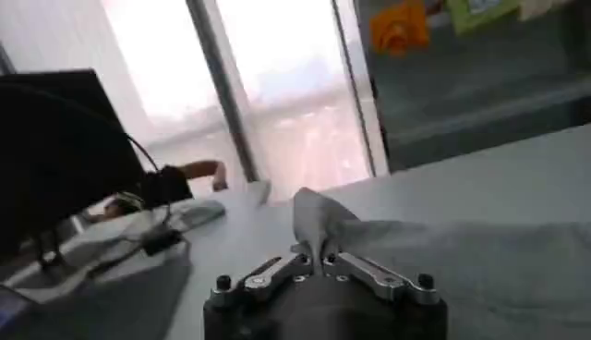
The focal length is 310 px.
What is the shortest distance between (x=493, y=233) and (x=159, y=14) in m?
1.909

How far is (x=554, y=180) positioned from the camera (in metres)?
0.418

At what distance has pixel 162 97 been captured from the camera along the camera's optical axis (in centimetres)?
180.1

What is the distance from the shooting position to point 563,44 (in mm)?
1323

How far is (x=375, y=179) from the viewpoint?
2.009 feet

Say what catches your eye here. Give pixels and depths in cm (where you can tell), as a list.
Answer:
- shirt [480, 269]: 26.7 cm
- grey cloth [319, 226]

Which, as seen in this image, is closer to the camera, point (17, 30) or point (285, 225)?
point (285, 225)

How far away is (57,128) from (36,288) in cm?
33.5

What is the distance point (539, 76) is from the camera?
4.345 ft

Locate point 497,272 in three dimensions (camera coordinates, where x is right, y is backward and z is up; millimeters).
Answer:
(174, -262, -85)

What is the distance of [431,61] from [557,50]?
0.535 m

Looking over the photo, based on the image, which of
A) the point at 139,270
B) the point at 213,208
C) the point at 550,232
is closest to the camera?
the point at 550,232

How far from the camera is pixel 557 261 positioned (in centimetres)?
26.5

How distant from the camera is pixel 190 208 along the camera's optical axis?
0.720 m

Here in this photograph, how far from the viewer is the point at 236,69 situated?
170.4cm

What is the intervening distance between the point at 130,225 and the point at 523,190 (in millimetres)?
846

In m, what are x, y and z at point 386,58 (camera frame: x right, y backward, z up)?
(0.412, -1.390, 0.527)

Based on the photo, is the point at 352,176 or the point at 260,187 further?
the point at 352,176
